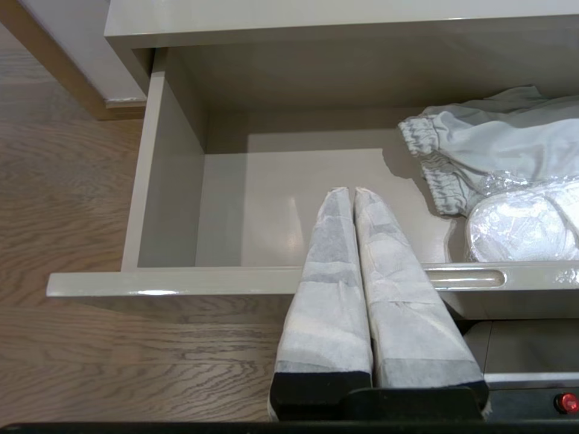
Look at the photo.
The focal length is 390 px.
The depth of the point at 228,108 is 60 centimetres.
In this image, the depth of the point at 446,61 is roughly 46 centimetres.
Of the point at 134,69 and the point at 576,273, the one nearer the lens is the point at 576,273.
